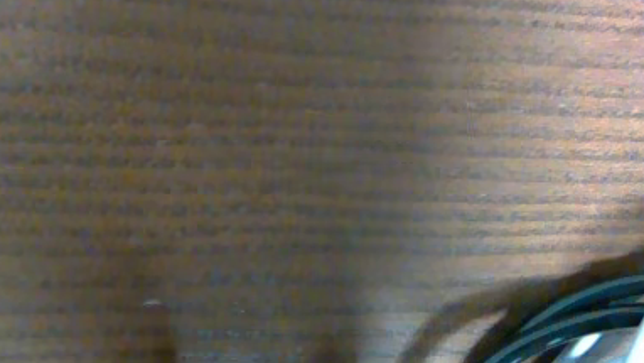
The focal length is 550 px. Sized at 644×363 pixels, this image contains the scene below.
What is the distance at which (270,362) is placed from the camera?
0.310 ft

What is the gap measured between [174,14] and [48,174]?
0.103 feet

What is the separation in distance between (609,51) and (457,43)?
0.028m

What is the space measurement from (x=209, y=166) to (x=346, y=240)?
1.05 inches

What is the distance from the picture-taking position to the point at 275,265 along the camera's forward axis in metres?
0.092

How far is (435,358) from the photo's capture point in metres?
0.103

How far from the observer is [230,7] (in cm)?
8.5

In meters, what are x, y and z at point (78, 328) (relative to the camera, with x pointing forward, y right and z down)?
(0.085, -0.040, 0.024)

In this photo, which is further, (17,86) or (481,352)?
(481,352)

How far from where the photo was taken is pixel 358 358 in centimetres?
9.9

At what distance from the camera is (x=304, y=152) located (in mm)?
91

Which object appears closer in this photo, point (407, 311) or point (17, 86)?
point (17, 86)

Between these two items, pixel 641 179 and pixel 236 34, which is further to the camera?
pixel 641 179

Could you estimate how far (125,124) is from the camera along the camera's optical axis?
8.3 cm

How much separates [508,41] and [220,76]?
0.159ft

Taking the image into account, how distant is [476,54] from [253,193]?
0.043m

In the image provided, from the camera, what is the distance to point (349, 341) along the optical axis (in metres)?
0.098

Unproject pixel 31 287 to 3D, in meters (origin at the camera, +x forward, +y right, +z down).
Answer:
(0.082, -0.047, 0.017)

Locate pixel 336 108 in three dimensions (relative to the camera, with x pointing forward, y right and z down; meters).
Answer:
(0.091, 0.002, -0.012)

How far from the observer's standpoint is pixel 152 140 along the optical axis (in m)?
0.085

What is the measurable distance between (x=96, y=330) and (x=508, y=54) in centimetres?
8.3
